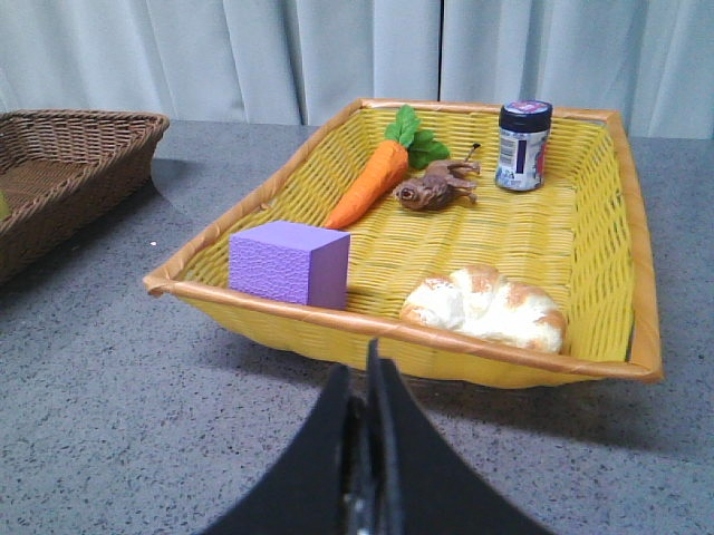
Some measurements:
Q: Of point (155, 176) and the bread roll located at (482, 309), is the latter farther from the camera?
A) Yes
B) No
A: B
Q: Estimate how far from the lens the toy carrot located at (370, 184) is.
A) 109 millimetres
B) 525 millimetres
C) 239 millimetres
A: B
Q: farther from camera: the brown toy located at (435, 185) or the purple block located at (288, 264)?
A) the brown toy
B) the purple block
A: A
Q: How far from the camera would you say the dark-lidded jar located at (523, 146) is?
A) 115 millimetres
B) 54 millimetres
C) 245 millimetres
D) 521 millimetres
A: D
Q: Say the depth of the yellow basket located at (391, 340).
A) 82 millimetres
B) 297 millimetres
C) 43 millimetres
D) 156 millimetres
A: B
Q: Please report how much more distance separates the camera from point (565, 112) than from point (189, 373).
A) 188 millimetres
B) 412 millimetres
A: A
Q: Please report the distance between the lens and point (316, 231).
A) 1280 millimetres
B) 378 millimetres
C) 695 millimetres
A: B
